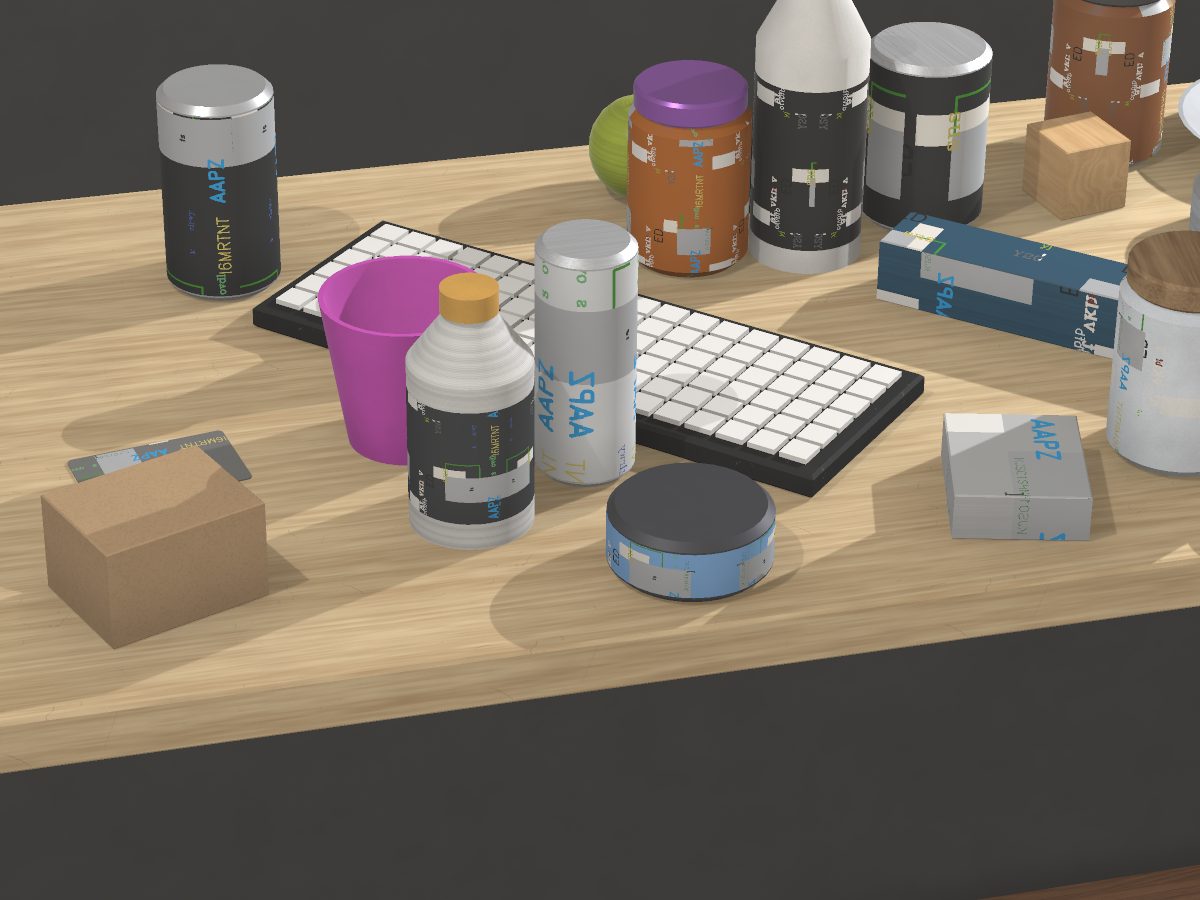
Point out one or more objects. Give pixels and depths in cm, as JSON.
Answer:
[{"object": "box", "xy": [1015, 477], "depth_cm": 177.1}, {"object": "bottle", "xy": [470, 422], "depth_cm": 171.8}]

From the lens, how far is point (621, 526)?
1.71 meters

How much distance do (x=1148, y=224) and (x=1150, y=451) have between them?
11.82 inches

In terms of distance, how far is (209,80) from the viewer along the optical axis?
1.95 m

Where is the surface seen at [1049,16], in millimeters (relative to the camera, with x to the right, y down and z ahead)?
(313, -302, 2409)

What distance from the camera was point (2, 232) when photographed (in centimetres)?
205.8

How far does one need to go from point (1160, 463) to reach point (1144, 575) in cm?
9.0

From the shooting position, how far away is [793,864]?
273.3cm

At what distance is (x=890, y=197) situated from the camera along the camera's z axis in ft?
6.74

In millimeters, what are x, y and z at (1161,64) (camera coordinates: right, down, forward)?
(344, -236, 2117)

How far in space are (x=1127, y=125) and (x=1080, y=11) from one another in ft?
0.26

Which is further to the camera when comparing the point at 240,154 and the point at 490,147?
the point at 490,147

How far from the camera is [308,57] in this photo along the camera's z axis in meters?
2.28

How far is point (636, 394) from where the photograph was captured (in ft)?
6.11

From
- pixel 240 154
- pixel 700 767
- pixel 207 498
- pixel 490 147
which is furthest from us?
pixel 700 767

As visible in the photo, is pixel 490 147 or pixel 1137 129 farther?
pixel 490 147

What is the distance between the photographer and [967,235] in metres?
1.98

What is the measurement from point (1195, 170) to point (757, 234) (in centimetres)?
30.5
